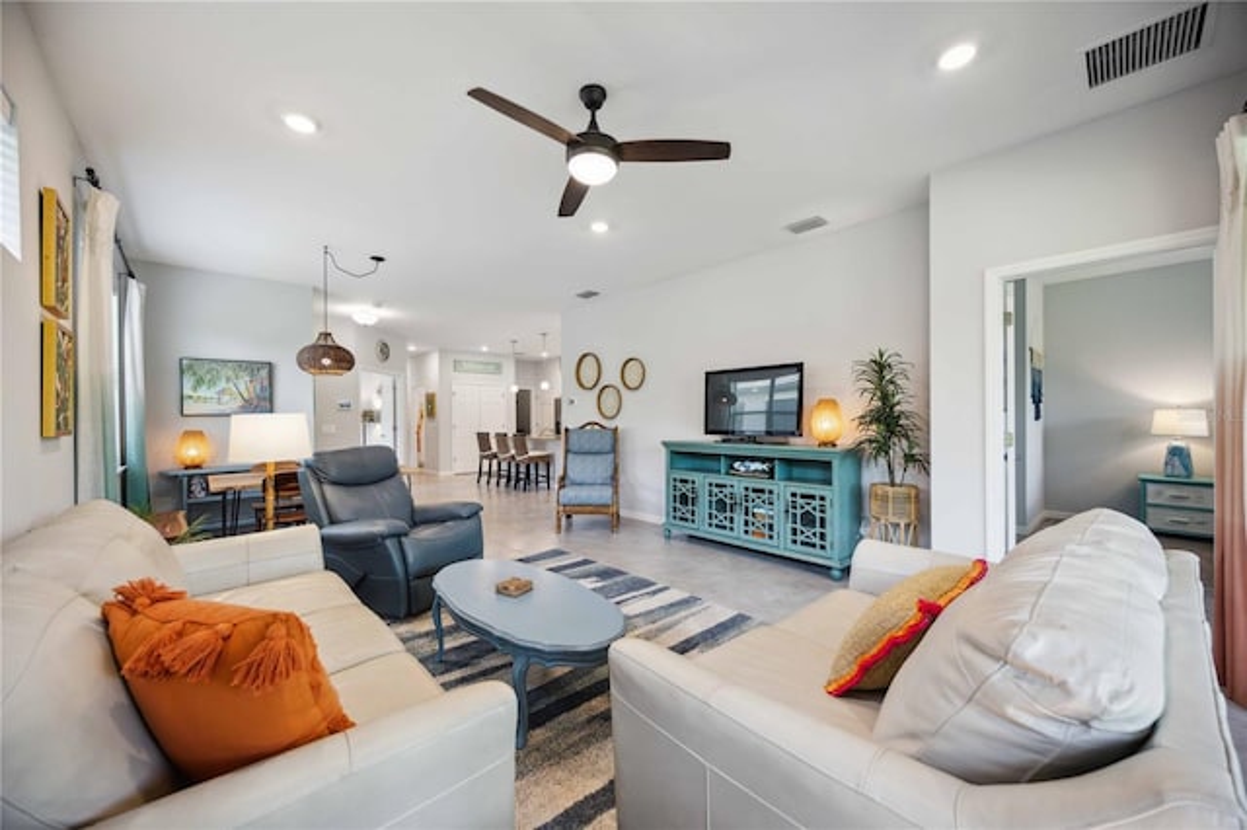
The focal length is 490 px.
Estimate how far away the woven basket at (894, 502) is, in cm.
342.8
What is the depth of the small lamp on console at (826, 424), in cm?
390.8
